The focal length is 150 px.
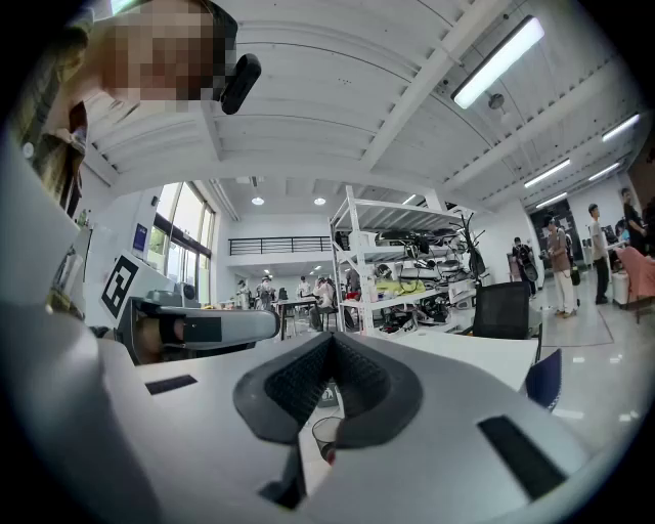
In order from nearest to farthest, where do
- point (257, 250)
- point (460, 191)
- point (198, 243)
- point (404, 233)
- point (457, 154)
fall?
1. point (404, 233)
2. point (457, 154)
3. point (460, 191)
4. point (198, 243)
5. point (257, 250)

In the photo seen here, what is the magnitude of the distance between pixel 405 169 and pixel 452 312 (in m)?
2.297

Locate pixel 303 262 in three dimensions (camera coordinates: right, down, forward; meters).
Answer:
(-1.332, 0.298, 7.273)

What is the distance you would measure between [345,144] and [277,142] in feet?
2.857

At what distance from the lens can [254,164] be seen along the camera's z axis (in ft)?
5.232

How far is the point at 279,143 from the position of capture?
1639mm

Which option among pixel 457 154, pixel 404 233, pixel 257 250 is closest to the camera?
pixel 404 233

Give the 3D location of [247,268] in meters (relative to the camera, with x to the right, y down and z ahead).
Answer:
(-3.988, 0.589, 6.773)

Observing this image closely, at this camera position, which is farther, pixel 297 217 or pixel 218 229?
pixel 297 217

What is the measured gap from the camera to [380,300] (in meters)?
1.156

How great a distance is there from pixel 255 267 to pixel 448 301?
7278 mm

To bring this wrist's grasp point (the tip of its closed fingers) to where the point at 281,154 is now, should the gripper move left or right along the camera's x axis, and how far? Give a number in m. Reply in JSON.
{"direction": "left", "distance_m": 0.629}

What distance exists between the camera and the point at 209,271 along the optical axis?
5147 mm

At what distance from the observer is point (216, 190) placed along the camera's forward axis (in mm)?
4727

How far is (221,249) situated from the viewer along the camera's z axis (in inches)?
226.64

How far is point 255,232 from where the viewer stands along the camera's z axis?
6914mm

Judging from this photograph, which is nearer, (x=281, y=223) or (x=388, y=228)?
(x=388, y=228)

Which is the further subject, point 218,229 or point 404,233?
point 218,229

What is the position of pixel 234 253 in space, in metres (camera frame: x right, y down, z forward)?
(-4.491, -0.136, 6.512)

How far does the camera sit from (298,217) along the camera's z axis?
7.638 metres

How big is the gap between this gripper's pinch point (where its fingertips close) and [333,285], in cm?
321.1

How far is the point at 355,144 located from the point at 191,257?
559.9cm

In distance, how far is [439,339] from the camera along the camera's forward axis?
30.65 inches

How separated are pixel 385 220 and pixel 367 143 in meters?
1.104

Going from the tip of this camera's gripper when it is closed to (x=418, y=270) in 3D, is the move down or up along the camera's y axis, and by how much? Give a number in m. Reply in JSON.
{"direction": "down", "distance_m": 0.100}

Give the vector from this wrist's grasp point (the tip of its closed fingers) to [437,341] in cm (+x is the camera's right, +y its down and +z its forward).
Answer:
(65.3, 46.6, 65.7)

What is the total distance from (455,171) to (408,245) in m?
2.436
